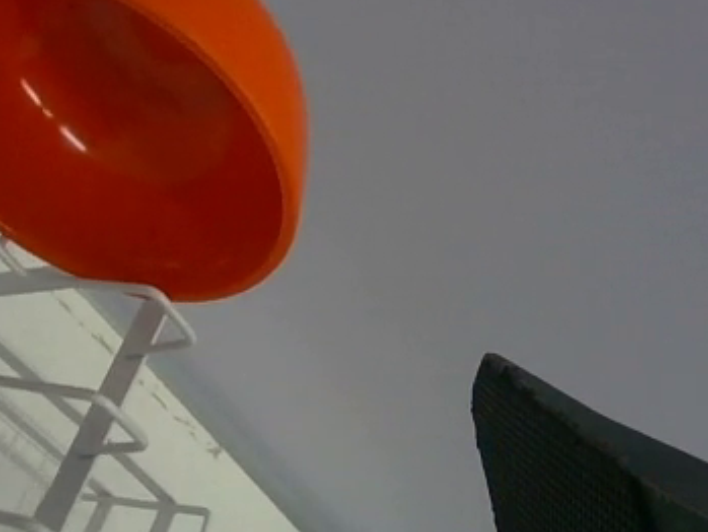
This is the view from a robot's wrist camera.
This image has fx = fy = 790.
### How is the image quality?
Dim and slightly soft

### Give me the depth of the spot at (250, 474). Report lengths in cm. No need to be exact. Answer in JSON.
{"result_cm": 70}

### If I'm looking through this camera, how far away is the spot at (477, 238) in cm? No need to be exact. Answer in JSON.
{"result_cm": 43}

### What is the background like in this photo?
Most of the background is a plain grey surface, with a pale off-white area at the lower left.

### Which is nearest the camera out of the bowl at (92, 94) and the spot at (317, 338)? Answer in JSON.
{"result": "bowl at (92, 94)"}

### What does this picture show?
A shiny orange bowl rests against a white wire rack, with a dark textured gripper finger at the lower right and a plain grey surface behind.

